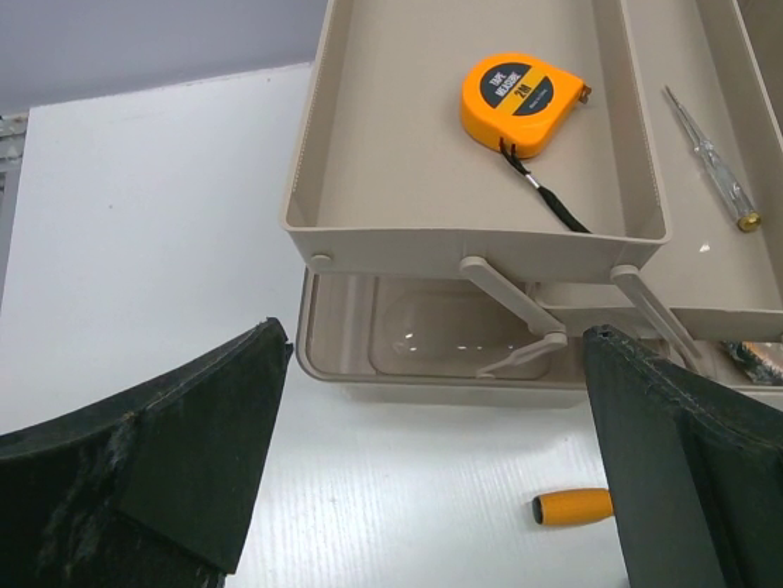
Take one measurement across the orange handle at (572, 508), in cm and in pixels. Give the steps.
Physical size ≈ 2.4 cm
Endpoints: (571, 490), (574, 525)
Apparent size = sqrt((574 - 571)^2 + (525 - 490)^2) = 35 px
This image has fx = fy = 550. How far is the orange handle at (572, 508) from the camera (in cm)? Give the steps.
Distance = focal length * physical size / apparent size = 550 * 2.4 / 35 = 37.7 cm
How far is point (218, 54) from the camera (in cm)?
57.1
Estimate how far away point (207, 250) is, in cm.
48.8
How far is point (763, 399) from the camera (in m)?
0.350
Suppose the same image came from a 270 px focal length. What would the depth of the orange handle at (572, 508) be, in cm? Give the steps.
Distance = focal length * physical size / apparent size = 270 * 2.4 / 35 = 18.5 cm
